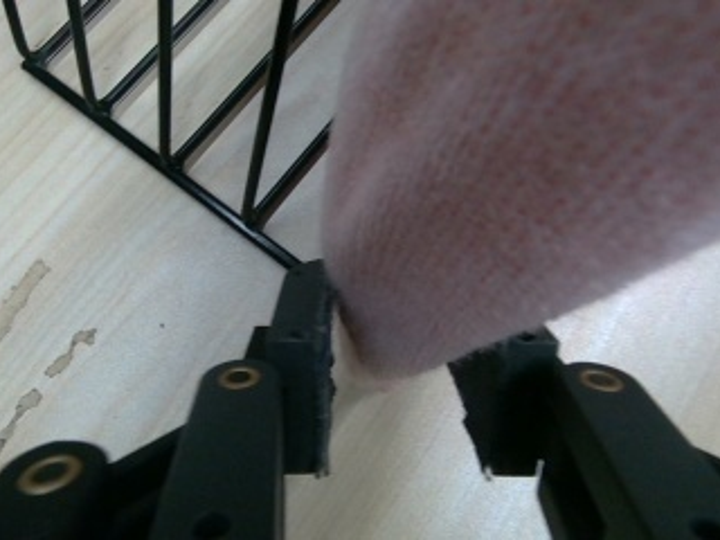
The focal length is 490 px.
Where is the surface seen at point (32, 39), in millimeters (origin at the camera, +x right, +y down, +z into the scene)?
(-116, -82, 169)

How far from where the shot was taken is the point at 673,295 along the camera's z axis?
6.17 inches

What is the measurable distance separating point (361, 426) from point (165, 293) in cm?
7.2

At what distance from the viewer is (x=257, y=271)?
0.500ft

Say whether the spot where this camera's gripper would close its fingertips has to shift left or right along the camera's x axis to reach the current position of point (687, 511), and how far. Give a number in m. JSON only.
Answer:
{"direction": "right", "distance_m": 0.026}

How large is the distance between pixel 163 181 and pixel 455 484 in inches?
5.16

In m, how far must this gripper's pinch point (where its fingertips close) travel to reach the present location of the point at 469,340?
0.045

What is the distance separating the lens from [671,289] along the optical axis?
0.157 m

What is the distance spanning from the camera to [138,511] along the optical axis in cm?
6.1

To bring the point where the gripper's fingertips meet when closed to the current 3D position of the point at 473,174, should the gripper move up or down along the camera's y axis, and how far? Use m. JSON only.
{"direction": "up", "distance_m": 0.019}

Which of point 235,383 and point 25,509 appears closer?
point 25,509

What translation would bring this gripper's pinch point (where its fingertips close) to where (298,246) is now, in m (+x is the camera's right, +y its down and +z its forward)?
(-0.026, -0.015, 0.042)

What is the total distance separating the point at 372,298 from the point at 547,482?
0.039 m

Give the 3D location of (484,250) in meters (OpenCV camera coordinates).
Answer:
(0.017, -0.003, 0.066)

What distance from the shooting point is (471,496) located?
14.2 cm

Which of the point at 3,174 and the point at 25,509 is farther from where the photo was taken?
the point at 3,174

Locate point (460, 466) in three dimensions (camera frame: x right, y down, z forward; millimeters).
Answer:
(29, 58, 144)

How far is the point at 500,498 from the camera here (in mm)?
143

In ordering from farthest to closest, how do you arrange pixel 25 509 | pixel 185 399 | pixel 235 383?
pixel 185 399, pixel 235 383, pixel 25 509

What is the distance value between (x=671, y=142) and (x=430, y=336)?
42 millimetres

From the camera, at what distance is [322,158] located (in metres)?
0.163

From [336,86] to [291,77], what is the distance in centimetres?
1.6

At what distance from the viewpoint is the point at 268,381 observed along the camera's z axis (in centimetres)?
7.0

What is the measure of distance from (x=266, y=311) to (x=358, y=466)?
0.054 metres

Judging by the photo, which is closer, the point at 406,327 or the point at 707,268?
the point at 406,327

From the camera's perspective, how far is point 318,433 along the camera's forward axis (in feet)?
0.260

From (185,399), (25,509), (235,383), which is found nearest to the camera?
(25,509)
